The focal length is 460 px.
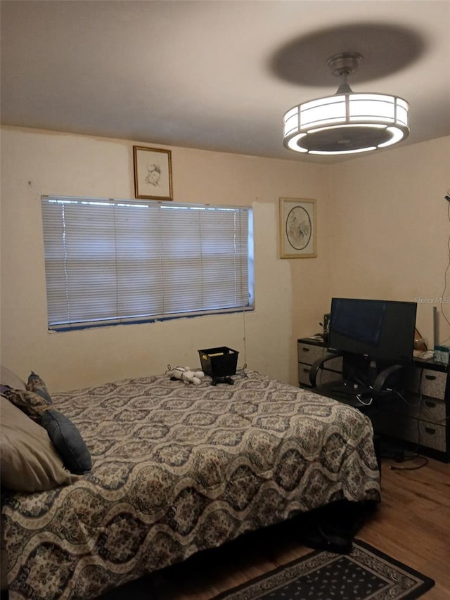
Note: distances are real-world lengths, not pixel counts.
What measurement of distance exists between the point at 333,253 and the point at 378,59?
2.66 m

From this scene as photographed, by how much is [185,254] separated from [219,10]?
2335mm

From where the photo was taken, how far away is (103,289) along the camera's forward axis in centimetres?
355

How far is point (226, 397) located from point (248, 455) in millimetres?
752

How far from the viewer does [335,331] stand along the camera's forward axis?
3.83 m

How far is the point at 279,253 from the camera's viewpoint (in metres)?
4.39

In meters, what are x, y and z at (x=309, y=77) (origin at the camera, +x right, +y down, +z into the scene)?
(0.44, -1.16, 2.37)

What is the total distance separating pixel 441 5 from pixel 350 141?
0.73 m

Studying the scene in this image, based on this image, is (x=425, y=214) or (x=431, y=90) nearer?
(x=431, y=90)

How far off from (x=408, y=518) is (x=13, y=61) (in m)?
3.19

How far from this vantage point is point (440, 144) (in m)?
3.67

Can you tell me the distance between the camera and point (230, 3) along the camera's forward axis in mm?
1674

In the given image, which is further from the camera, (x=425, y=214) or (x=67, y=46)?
(x=425, y=214)

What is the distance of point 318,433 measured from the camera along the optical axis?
97.2 inches

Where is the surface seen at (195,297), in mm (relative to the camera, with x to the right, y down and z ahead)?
(-263, -19, 4004)

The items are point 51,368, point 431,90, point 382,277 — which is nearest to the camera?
point 431,90

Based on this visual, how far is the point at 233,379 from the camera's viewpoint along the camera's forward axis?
3418mm

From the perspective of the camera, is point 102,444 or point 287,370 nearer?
point 102,444

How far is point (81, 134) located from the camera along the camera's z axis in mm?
3336

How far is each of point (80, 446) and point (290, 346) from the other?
284cm

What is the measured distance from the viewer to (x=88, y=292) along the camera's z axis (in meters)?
3.49

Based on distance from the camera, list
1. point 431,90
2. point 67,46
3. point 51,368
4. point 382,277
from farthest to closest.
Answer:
point 382,277 → point 51,368 → point 431,90 → point 67,46

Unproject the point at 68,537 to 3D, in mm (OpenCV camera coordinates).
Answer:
(-610, 927, 1777)
